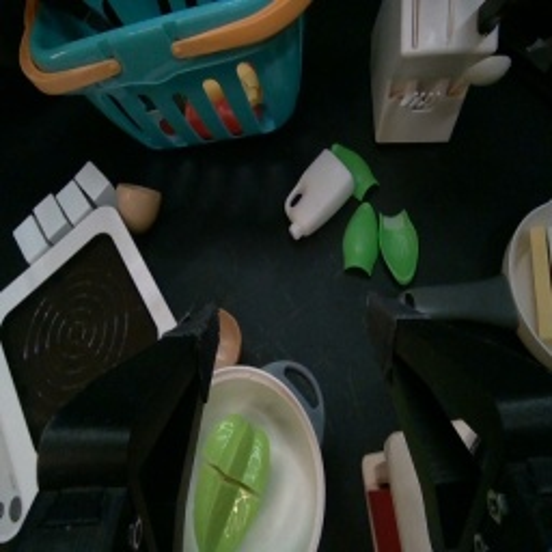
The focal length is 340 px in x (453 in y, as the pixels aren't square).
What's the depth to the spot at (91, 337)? 28.3cm, roughly.
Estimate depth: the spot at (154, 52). 24.7cm from the camera.
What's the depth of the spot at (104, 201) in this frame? Roughly 32.7cm.
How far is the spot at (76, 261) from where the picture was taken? I'd say 30.7cm.
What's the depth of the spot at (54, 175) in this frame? Around 38.8cm.
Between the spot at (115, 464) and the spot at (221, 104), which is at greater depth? The spot at (221, 104) lies farther out.
